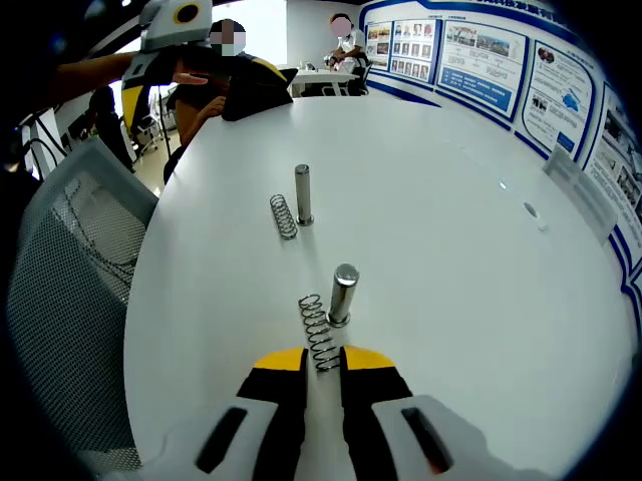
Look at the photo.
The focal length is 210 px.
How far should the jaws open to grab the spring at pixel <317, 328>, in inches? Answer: 0.7in
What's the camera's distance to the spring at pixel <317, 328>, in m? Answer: 0.133m
